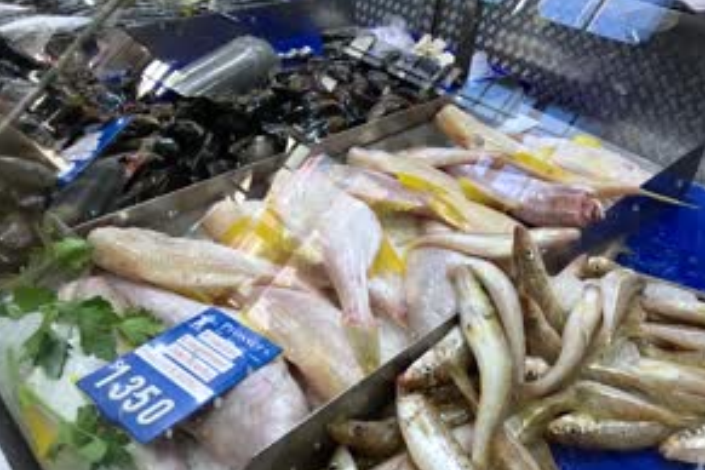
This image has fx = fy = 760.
- Depth to the price tag @ column 178, row 374, please.
A. 63.7 centimeters
B. 37.5 centimeters
- A.
- In this picture, how far from the camera is the parsley garnish @ column 73, row 316?
A. 104.3 centimeters
B. 32.7 centimeters
C. 70.9 centimeters
D. 48.2 centimeters
- C.
